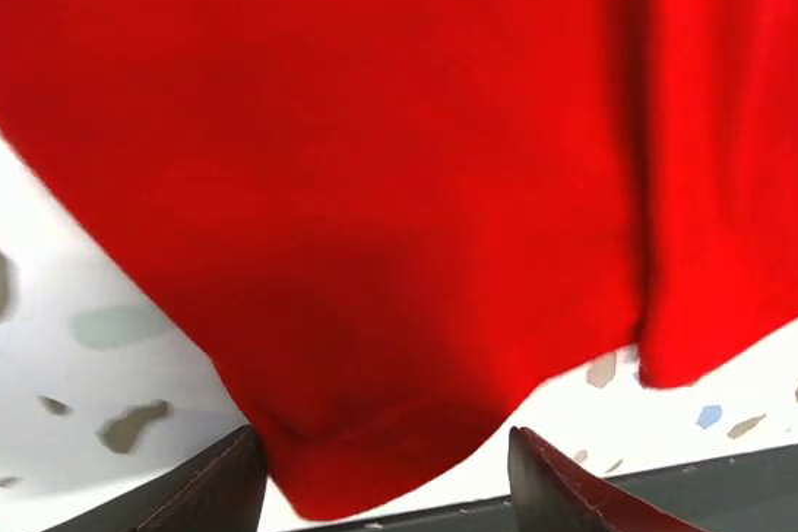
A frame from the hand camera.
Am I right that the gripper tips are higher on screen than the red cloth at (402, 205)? nope
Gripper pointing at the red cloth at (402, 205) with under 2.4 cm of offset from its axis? nope
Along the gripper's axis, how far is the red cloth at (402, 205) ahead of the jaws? 26 mm
